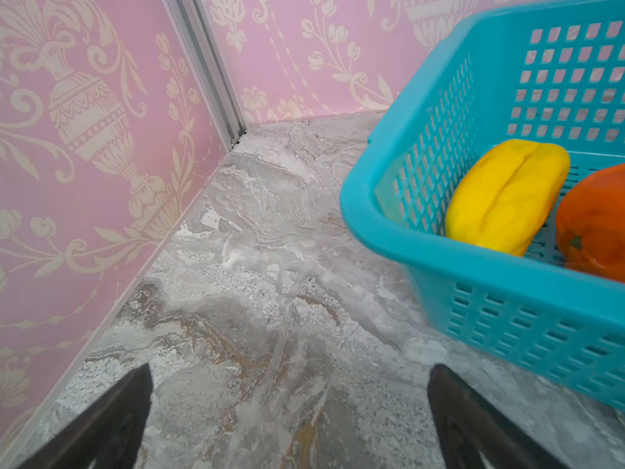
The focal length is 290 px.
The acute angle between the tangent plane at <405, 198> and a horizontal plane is 76°.
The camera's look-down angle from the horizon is 45°.
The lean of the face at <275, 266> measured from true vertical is 90°.
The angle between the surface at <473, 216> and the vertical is 77°.
